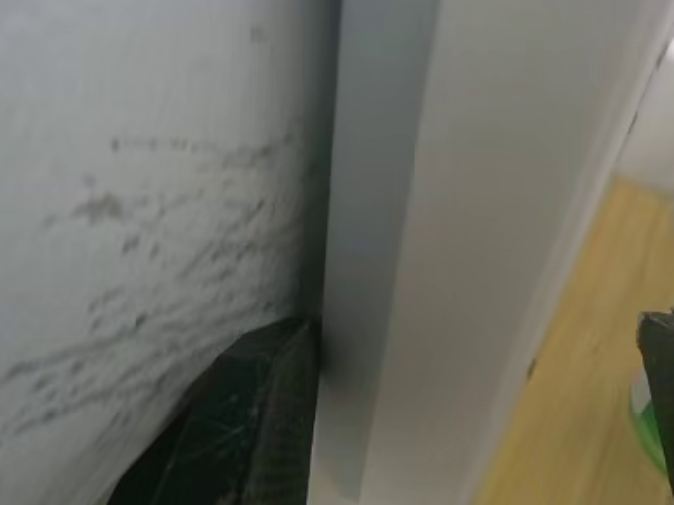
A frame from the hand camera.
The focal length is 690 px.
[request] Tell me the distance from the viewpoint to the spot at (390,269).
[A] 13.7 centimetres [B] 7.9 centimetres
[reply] B
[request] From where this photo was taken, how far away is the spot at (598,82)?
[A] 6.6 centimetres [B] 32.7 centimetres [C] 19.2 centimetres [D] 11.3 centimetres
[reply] A
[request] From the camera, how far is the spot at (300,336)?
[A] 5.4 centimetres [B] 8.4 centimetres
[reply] B
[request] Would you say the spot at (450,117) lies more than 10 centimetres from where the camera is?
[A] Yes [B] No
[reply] B
